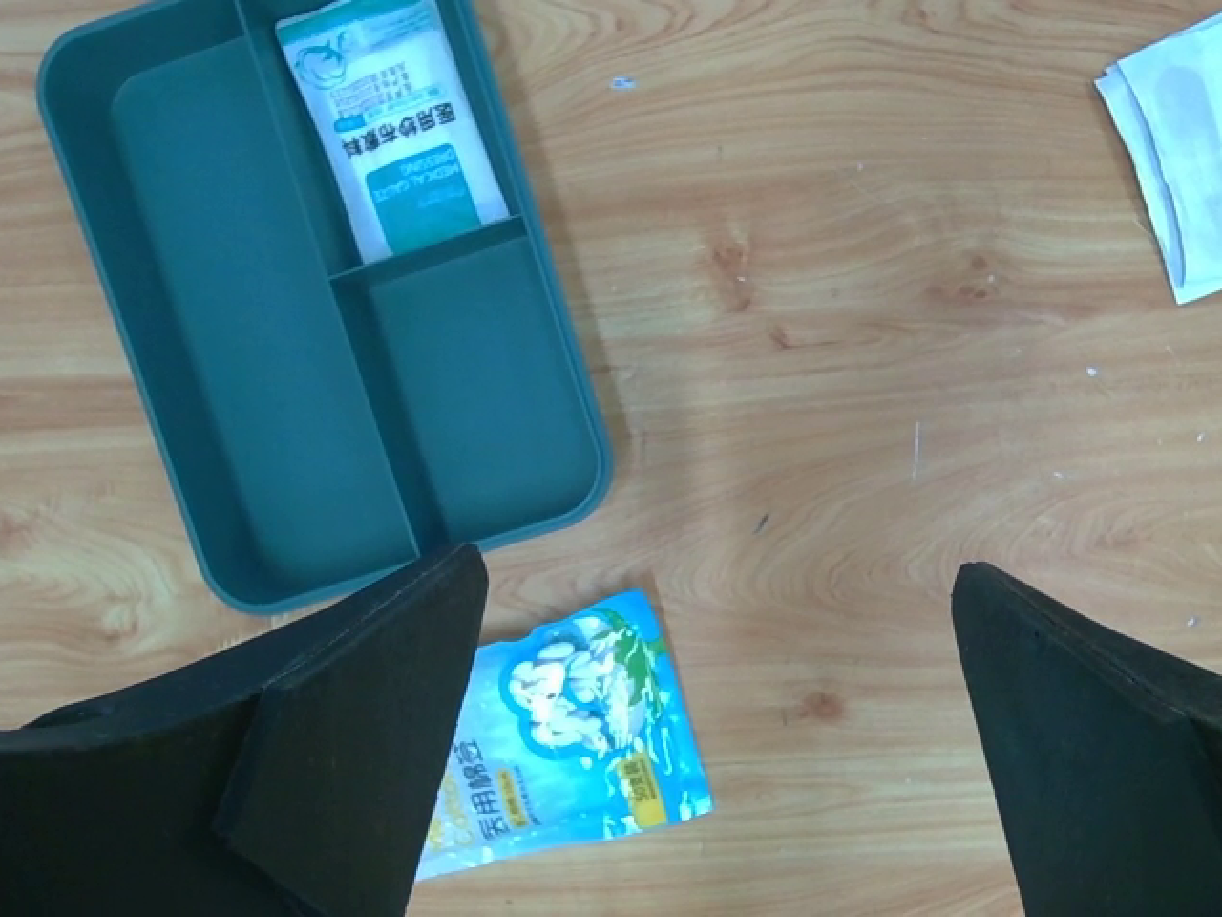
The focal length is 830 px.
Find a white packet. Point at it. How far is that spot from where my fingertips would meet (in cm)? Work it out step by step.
Where the fingertips would meet: pixel (715, 570), depth ≈ 14.9 cm
White packet: pixel (363, 48), depth ≈ 30.2 cm
Ahead = object depth − fingertip depth = 30.2 − 14.9 = 15.3 cm
Right of the fingertips ≈ -13.1 cm
Down from the fingertips ≈ -17.3 cm
Distance = √(ahead² + right² + down²) = √(15.3² + (-13.1)² + (-17.3)²) = 26.6 cm
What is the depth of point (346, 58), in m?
0.302
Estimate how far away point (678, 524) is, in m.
0.316
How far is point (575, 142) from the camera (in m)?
0.306
